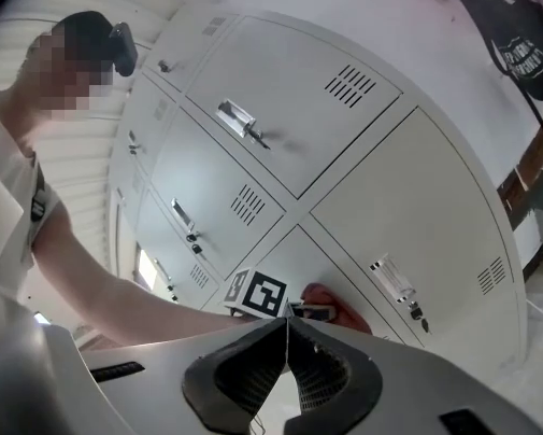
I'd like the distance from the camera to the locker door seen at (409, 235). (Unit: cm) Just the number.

22.0

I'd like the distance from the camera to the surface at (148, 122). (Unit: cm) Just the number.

46.4

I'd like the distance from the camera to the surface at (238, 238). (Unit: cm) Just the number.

37.0

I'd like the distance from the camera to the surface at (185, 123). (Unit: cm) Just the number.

38.7

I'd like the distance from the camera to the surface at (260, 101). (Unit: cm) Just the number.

29.4

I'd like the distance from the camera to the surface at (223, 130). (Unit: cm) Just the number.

34.1

